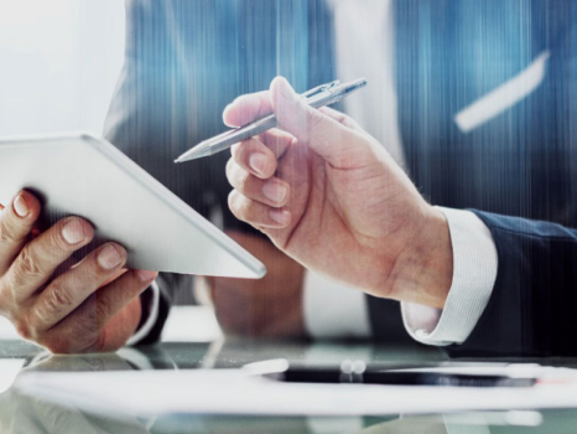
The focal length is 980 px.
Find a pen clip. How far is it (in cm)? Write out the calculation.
Pixel: (320, 88)
Edges: (301, 96), (339, 81)
Size in pixels = √((339 - 301)² + (96 - 81)²) = 41 px
Physical size ≈ 2.7 cm
Distance = focal length × physical size / size in pixels = 980 × 2.7 / 41 = 64.5 cm
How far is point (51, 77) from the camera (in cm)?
69.1
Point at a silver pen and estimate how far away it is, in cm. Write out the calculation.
Pixel: (269, 120)
Edges: (175, 160), (363, 78)
Size in pixels = √((363 - 175)² + (160 - 78)²) = 205 px
Physical size ≈ 12.8 cm
Distance = focal length × physical size / size in pixels = 980 × 12.8 / 205 = 61.2 cm
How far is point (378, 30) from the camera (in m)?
0.68
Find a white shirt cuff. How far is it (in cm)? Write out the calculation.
Pixel: (462, 284)
Edges: (436, 345), (482, 222)
Size in pixels = √((482 - 436)² + (345 - 222)²) = 131 px
Physical size ≈ 8.2 cm
Distance = focal length × physical size / size in pixels = 980 × 8.2 / 131 = 61.3 cm
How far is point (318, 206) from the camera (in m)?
0.64
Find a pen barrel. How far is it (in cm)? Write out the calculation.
Pixel: (264, 124)
Edges: (211, 148), (337, 96)
Size in pixels = √((337 - 211)² + (148 - 96)²) = 136 px
Physical size ≈ 8.4 cm
Distance = focal length × physical size / size in pixels = 980 × 8.4 / 136 = 60.5 cm
